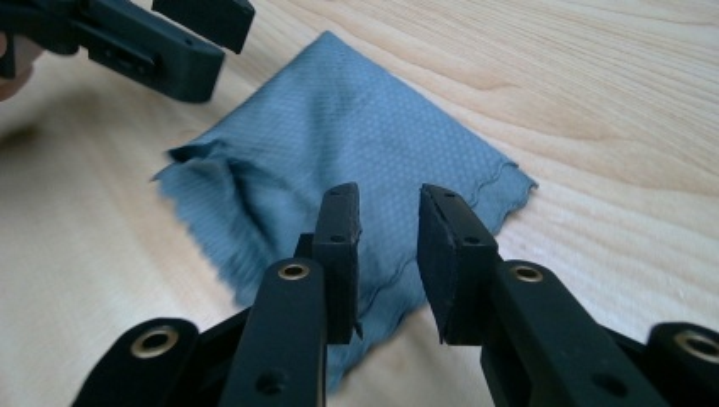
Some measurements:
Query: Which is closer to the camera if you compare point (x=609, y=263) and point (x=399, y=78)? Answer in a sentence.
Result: Between point (x=609, y=263) and point (x=399, y=78), the lens is nearest to point (x=609, y=263).
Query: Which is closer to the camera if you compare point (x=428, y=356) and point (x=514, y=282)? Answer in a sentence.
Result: Between point (x=428, y=356) and point (x=514, y=282), the lens is nearest to point (x=514, y=282).
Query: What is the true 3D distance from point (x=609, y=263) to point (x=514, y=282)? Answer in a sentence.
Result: Going straight from point (x=609, y=263) to point (x=514, y=282) covers 8.5 centimeters.
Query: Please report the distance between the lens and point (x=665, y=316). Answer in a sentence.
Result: The camera's distance to point (x=665, y=316) comes out to 11.5 centimeters.
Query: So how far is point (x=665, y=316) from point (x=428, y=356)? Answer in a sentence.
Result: Measured in 3D, the distance from point (x=665, y=316) to point (x=428, y=356) is 7.6 centimeters.
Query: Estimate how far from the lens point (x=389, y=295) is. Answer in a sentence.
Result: By my estimate, point (x=389, y=295) is 12.9 centimeters from the camera.
